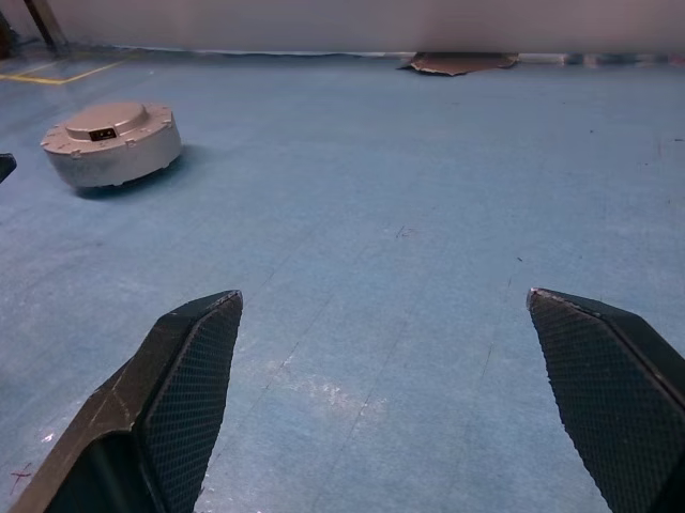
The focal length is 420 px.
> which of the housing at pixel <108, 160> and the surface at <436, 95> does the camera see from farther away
the surface at <436, 95>
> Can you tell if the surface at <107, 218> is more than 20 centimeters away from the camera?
yep
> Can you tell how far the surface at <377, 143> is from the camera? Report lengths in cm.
37 centimeters
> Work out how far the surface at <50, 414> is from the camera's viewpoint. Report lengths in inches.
7 inches
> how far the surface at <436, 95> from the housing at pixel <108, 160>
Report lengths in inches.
12 inches
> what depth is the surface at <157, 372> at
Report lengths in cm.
7 centimeters
